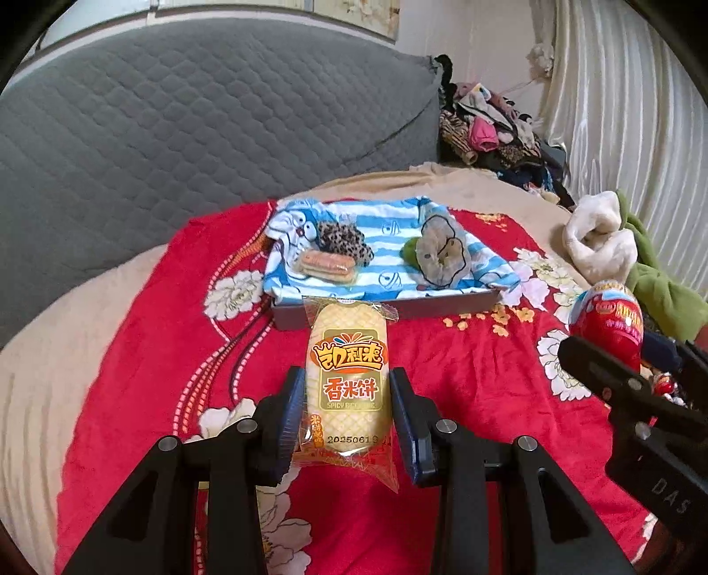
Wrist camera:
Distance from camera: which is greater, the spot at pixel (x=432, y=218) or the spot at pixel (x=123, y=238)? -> That would be the spot at pixel (x=123, y=238).
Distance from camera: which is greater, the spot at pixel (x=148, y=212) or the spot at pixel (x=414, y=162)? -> That would be the spot at pixel (x=414, y=162).
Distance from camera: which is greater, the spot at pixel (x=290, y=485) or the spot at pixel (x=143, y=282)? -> That would be the spot at pixel (x=143, y=282).
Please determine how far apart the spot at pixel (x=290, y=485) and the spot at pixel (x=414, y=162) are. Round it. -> It comes to 128 cm.
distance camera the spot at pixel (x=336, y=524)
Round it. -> Close to 16 cm.
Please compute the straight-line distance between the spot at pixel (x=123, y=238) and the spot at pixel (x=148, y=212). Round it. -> It's about 8 cm.
